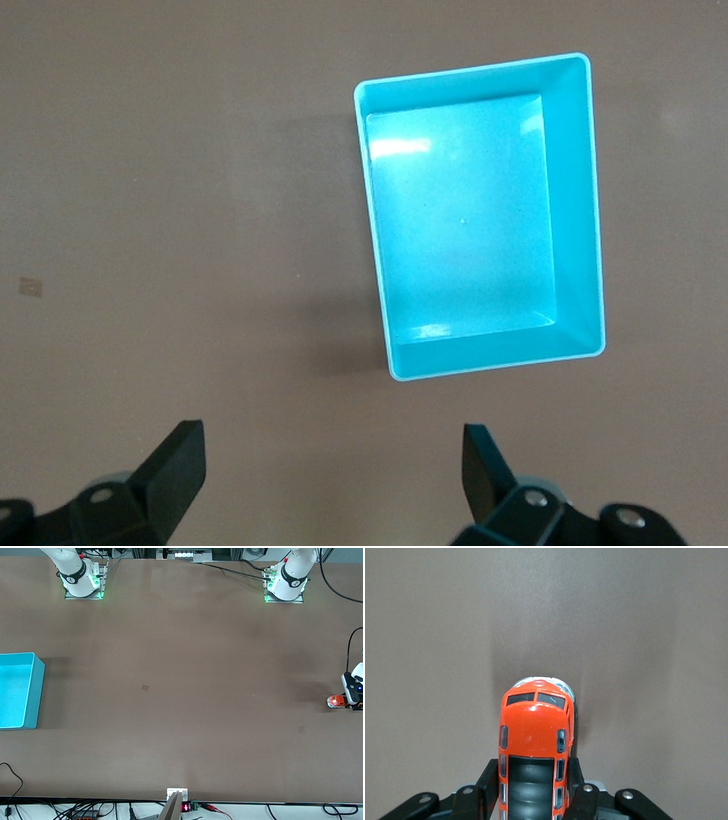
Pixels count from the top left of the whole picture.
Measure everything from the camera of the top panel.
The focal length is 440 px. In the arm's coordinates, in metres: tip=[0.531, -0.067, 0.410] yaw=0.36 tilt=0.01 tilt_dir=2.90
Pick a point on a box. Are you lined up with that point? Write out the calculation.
Box: at (484, 216)
Spot straight below the gripper: (358, 286)
Offset right in the picture ~ 0.160 m
Offset up in the picture ~ 0.087 m
Picture right, in the arm's axes = (cos(yaw), sin(yaw)) = (cos(0.36), sin(0.36)) = (0.936, 0.352)
Picture up, in the arm's axes = (-sin(yaw), cos(yaw)) = (-0.352, 0.936)
Move = offset right * picture right + offset up * picture up = 0.160 * (0.936, 0.352) + 0.087 * (-0.352, 0.936) = (0.119, 0.138) m
Target = tip + move = (0.531, -0.067) + (0.119, 0.138) = (0.650, 0.071) m
Distance to move = sqrt(0.119**2 + 0.138**2) = 0.182 m
Lined up (within 0.02 m)? 0.182 >= 0.02, so no
